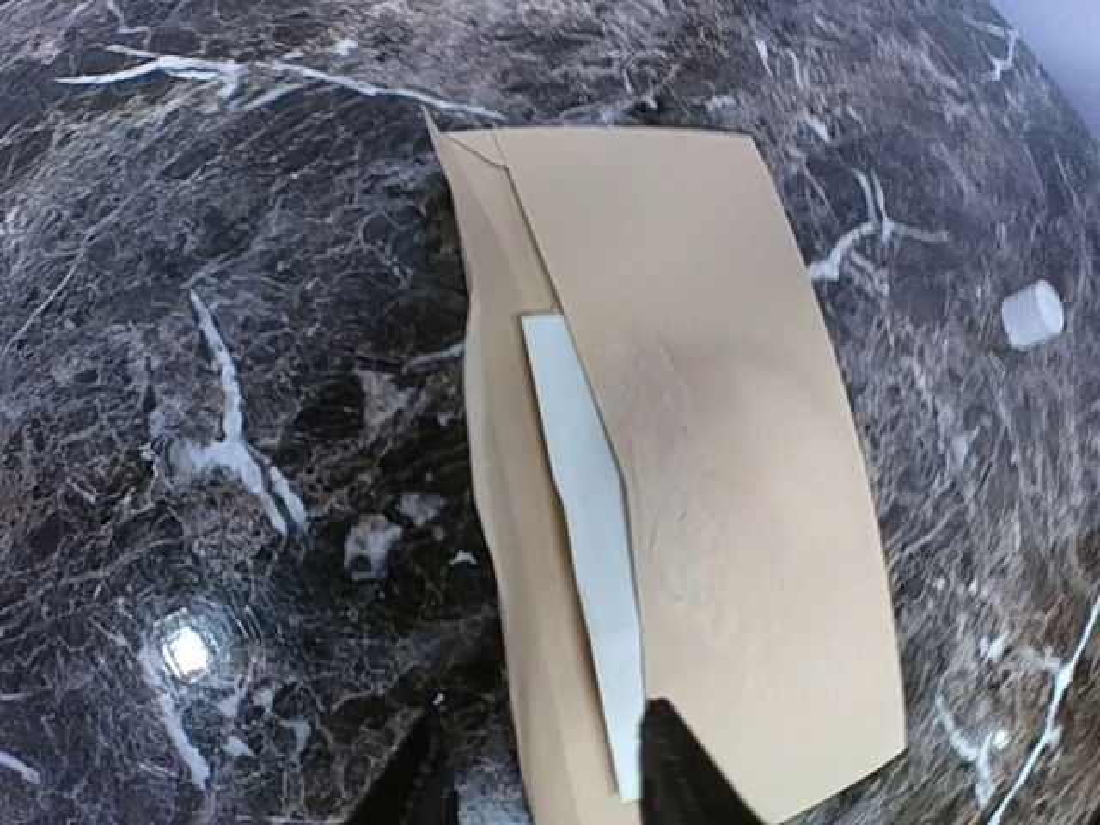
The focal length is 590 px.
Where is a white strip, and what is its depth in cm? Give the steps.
Position in the image: (581, 463)
Edge pixels: (573, 560), (629, 548)
Apparent size = √((629 - 573)² + (560 - 548)²) = 57 px
True size ≈ 1.4 cm
Distance = focal length × true size / apparent size = 590 × 1.4 / 57 = 14.5 cm
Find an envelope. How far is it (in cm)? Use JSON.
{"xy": [650, 236], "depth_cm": 16.8}
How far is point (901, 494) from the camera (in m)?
0.169
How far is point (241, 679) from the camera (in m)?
0.120
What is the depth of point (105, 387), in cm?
12.8
